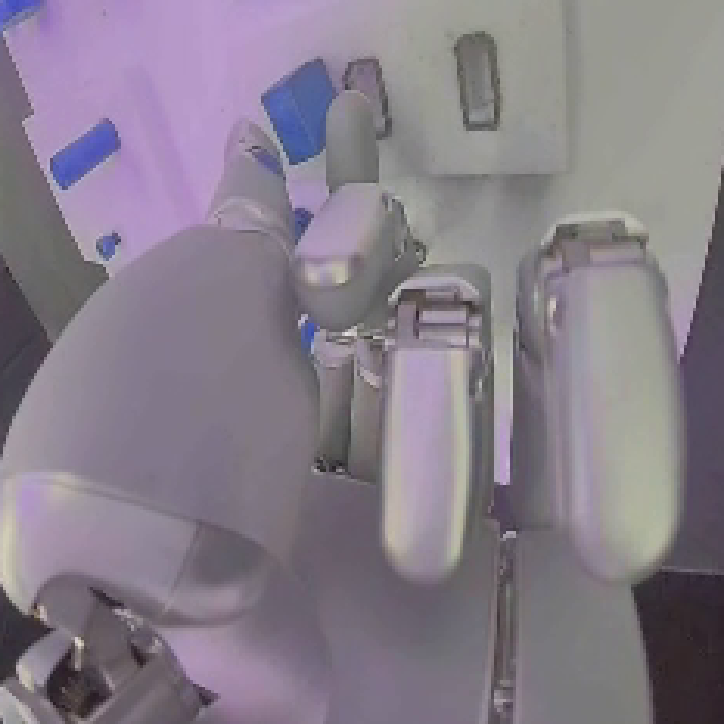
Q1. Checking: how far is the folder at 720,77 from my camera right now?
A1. I can't find the folder in this picture.

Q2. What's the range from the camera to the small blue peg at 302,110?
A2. The small blue peg at 302,110 is at a depth of 11.4 cm.

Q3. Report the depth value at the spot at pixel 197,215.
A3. Looking through the camera, the spot at pixel 197,215 is about 20.7 cm away.

